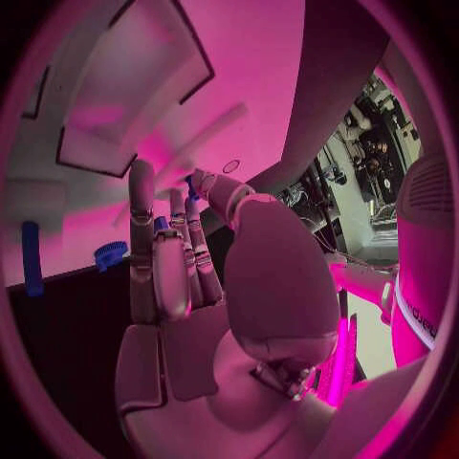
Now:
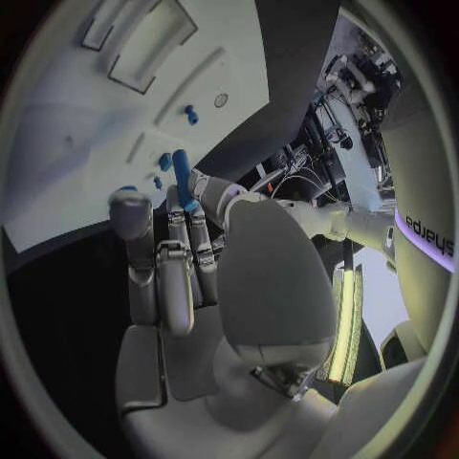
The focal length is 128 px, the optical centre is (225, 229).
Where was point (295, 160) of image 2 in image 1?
[292, 196]
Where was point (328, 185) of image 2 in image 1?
[323, 222]
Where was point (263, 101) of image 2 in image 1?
[275, 160]
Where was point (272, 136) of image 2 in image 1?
[275, 185]
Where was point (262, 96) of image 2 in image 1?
[275, 155]
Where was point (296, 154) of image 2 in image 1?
[293, 191]
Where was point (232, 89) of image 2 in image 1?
[246, 153]
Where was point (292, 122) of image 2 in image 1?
[296, 172]
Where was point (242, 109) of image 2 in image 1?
[252, 170]
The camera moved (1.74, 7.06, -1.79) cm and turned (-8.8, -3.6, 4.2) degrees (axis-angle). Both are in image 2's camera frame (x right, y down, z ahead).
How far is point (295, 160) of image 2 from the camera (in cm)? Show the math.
Same point in image 1: (292, 196)
Lens distortion: too large to triangulate
Estimated depth ≈ 108.5 cm
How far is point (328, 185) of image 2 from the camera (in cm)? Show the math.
Same point in image 1: (323, 222)
Lens distortion: too large to triangulate
Estimated depth ≈ 108.4 cm
